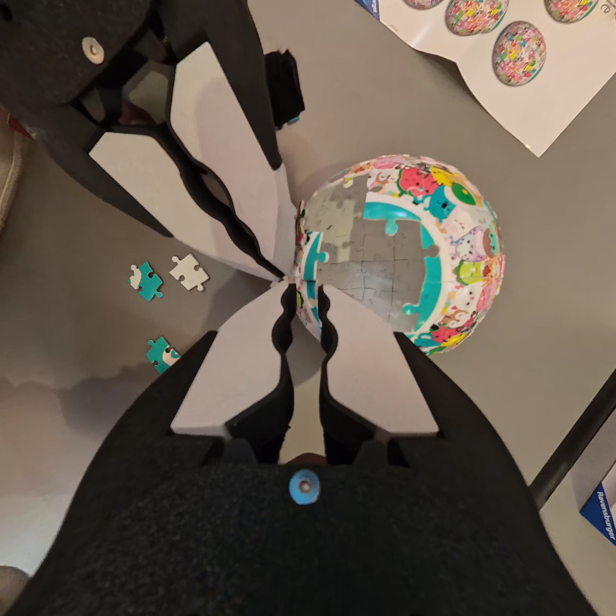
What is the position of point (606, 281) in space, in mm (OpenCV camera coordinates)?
(266, -24, 231)

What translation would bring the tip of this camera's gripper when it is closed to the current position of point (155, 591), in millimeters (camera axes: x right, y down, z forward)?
(-22, 52, -105)

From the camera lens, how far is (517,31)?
0.209 meters

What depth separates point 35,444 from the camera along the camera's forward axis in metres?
0.281

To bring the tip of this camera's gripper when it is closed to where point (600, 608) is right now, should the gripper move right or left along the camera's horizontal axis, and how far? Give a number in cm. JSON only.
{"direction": "right", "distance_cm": 30.5}

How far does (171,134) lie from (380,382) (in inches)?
4.88

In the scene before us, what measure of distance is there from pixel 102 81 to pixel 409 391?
14.2 centimetres

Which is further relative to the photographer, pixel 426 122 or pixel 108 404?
pixel 108 404

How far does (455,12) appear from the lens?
0.690 feet

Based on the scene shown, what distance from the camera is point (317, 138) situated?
230mm

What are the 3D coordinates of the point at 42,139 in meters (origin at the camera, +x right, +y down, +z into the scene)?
(-0.100, -0.064, 0.097)

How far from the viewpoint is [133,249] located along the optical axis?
0.820 ft

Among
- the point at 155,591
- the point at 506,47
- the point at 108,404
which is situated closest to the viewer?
the point at 155,591

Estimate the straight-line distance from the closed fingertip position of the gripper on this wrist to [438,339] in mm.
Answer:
72

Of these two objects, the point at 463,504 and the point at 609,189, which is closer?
the point at 463,504

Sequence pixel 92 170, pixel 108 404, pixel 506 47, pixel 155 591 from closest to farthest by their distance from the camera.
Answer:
pixel 155 591 → pixel 92 170 → pixel 506 47 → pixel 108 404

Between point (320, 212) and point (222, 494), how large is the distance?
0.399ft

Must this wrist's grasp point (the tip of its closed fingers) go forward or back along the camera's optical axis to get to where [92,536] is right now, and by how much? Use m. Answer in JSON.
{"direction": "back", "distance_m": 0.097}

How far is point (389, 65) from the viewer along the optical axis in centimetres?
22.0

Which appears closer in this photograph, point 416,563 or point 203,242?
point 416,563

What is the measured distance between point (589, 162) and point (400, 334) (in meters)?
0.276

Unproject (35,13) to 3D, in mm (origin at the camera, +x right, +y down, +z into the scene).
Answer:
(-79, -85, 75)

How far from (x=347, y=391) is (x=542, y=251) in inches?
10.42

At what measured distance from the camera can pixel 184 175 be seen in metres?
0.105

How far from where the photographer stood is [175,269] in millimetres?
248

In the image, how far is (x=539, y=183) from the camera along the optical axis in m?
0.225
